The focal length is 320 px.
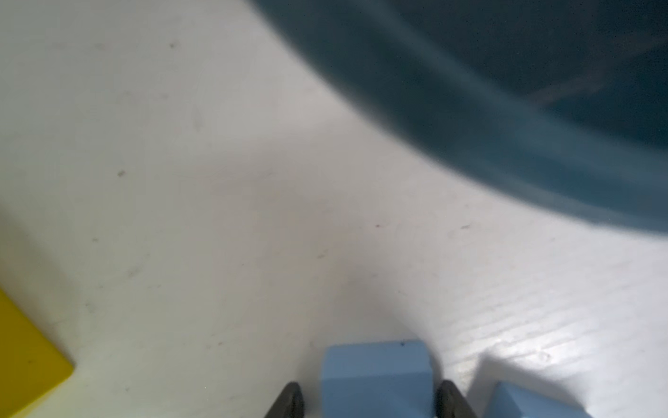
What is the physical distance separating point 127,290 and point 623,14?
0.149m

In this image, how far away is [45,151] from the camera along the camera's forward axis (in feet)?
0.318

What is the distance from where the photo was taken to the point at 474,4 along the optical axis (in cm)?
7.6

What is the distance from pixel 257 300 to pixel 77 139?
0.205 feet

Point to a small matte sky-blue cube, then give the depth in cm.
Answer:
(375, 415), 8.2 cm

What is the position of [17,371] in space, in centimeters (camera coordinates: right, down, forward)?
(-8.0, 3.9, 9.2)

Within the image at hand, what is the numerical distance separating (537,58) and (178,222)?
103 mm

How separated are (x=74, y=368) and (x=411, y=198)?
109mm

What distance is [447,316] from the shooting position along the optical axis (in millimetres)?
89

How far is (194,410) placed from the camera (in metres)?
0.102

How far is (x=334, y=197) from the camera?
0.089m

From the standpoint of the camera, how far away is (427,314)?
0.090 metres

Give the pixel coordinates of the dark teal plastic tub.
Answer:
(563, 134)

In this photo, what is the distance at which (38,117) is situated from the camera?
96 millimetres

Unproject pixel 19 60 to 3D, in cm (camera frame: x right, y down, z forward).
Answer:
(-8.0, -3.6, 9.5)

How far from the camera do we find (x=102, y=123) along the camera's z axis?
9.4 cm

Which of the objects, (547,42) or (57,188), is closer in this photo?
(547,42)
